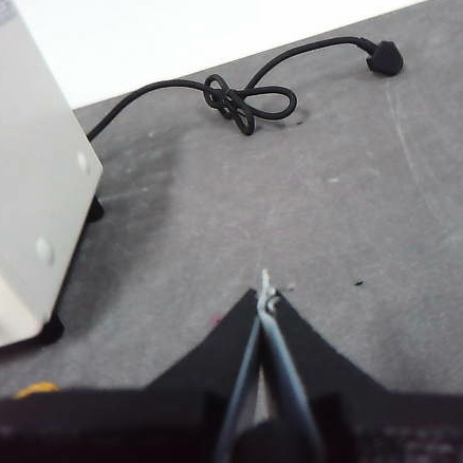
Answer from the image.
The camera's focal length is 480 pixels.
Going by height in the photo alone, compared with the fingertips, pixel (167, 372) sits lower.
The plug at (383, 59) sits 43.9 centimetres from the gripper's fingertips.
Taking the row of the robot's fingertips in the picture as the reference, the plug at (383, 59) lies above it.
